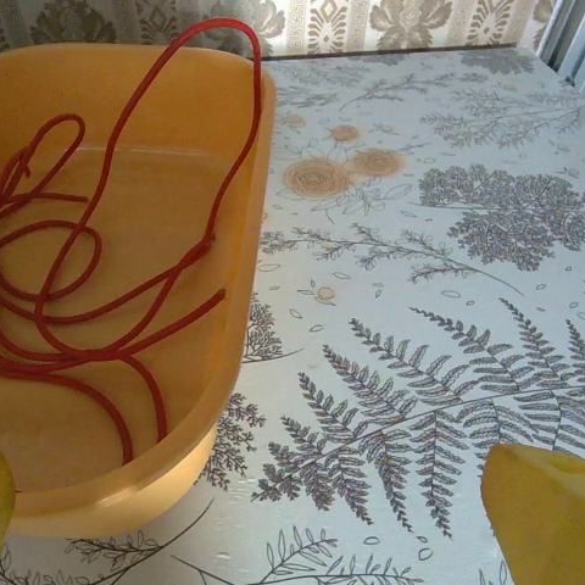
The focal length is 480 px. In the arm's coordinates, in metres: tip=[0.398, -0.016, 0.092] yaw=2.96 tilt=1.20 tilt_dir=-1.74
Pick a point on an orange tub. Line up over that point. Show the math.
Orange tub: at (245, 219)
Where the gripper would land: (255, 574)
Offset right in the image ~ 0.001 m
Offset up in the image ~ 0.090 m
Image right, in the arm's axes = (cos(yaw), sin(yaw)) = (cos(2.96), sin(2.96)) = (-0.984, 0.181)
Image up, in the arm's axes = (-sin(yaw), cos(yaw)) = (-0.181, -0.984)
Move = offset right * image right + offset up * image up = 0.001 * (-0.984, 0.181) + 0.090 * (-0.181, -0.984) = (-0.017, -0.088) m
Target = tip + move = (0.398, -0.016) + (-0.017, -0.088) = (0.381, -0.104) m
Length of the move = sqrt((-0.017)**2 + (-0.088)**2) = 0.090 m
Already lined up (within 0.02 m)? 0.090 >= 0.02, so no
